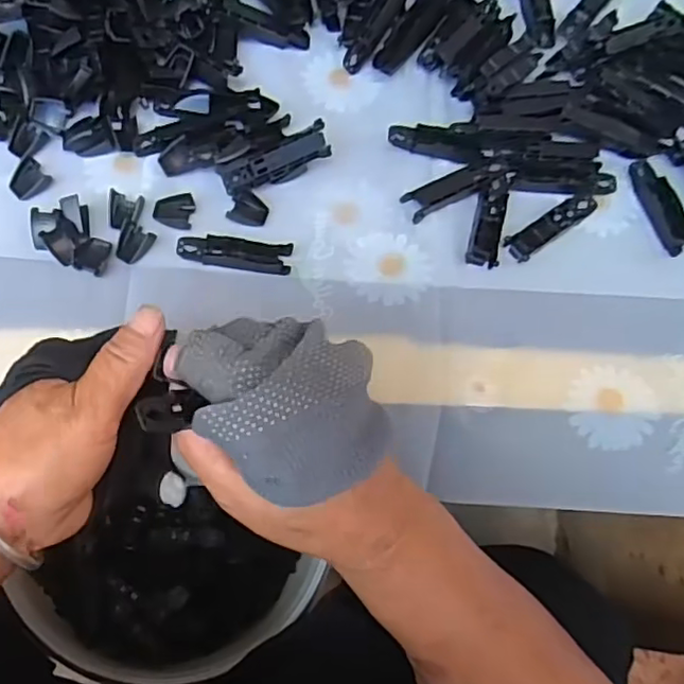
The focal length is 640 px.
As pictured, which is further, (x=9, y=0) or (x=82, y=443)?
(x=9, y=0)

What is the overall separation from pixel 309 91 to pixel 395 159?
0.07 meters

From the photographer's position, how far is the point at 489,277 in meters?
0.40

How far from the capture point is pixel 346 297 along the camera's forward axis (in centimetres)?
38.2

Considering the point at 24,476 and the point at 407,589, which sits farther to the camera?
the point at 407,589

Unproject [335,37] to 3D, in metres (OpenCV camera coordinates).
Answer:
(-0.010, -0.196, 0.448)

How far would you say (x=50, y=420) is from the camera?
0.23 meters

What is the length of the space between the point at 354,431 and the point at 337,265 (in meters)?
0.15

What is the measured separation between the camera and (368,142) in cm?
42.4

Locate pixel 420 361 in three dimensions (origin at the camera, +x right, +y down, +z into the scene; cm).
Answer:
(4.0, 1.3, 37.6)

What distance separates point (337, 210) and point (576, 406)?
17.5 cm

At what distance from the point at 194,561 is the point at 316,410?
0.36 metres

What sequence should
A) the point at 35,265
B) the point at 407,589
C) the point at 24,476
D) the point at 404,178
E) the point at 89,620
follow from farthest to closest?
the point at 89,620 > the point at 404,178 > the point at 35,265 > the point at 407,589 > the point at 24,476

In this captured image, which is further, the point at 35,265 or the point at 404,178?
the point at 404,178

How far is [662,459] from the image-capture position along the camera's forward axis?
391 mm

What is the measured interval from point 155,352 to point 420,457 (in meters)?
0.17

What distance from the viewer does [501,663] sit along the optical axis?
28.9 centimetres

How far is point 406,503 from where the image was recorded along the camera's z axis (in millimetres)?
284

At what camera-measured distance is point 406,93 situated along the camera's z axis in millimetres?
443

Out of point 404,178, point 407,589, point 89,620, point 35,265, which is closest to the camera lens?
point 407,589

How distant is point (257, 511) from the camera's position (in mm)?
259

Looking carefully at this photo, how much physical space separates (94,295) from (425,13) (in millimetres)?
272

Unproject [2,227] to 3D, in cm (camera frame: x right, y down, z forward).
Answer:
(-19.9, -6.7, 35.1)
